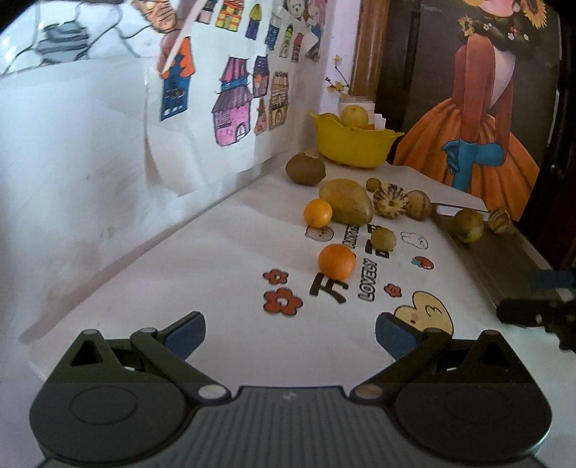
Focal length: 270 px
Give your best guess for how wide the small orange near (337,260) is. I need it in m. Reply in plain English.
A gripper closing on the small orange near (337,260) needs an opening of about 0.034 metres.
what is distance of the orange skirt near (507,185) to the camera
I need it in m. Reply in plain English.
The distance from the camera to the orange skirt near (507,185) is 0.742 metres.
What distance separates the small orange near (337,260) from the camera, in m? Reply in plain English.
Measured from the camera, the small orange near (337,260) is 0.229 metres away.
